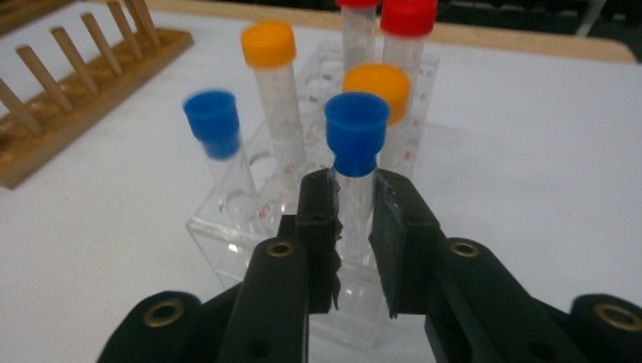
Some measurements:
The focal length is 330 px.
**Tell me if the orange cap at (x=268, y=37) would slide into a 40 millimeters opening without touching the sides. Yes or no?**
yes

**ok so the blue-capped tube at (x=358, y=111) and the orange cap at (x=268, y=37), which one is further away from the camera in this shot**
the orange cap

**Let me know the depth of the red cap at (x=409, y=15).**
122 millimeters

